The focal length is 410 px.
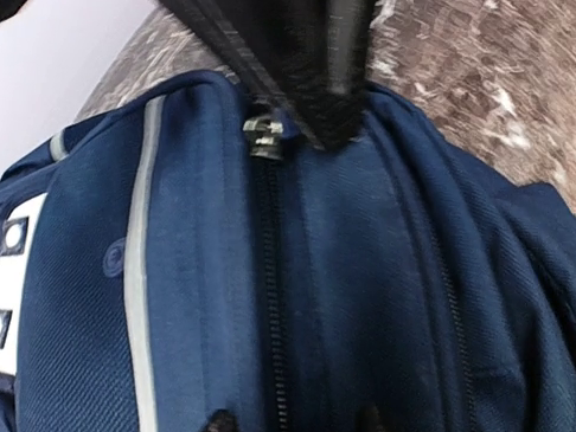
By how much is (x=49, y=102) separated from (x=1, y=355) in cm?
51.9

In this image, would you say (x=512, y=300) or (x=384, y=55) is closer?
(x=512, y=300)

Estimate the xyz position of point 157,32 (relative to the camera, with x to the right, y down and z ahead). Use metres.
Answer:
(-0.197, -0.274, 0.546)

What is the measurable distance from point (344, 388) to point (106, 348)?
0.277ft

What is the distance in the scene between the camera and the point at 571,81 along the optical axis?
181 millimetres

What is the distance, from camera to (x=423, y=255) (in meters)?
0.106

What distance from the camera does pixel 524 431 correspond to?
0.084 meters

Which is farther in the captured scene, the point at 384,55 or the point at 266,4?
the point at 384,55

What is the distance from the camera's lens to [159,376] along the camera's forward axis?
0.114 m

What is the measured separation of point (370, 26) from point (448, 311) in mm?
80

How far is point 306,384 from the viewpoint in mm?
101

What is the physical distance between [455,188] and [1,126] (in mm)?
643

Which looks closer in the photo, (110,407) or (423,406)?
(423,406)

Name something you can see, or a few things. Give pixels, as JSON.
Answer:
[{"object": "zip", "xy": [268, 281]}]

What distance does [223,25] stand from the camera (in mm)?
84

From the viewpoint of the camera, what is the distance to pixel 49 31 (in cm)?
53.5

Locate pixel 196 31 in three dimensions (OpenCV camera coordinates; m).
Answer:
(-0.025, -0.049, 0.099)

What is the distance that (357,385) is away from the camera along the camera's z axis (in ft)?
0.319
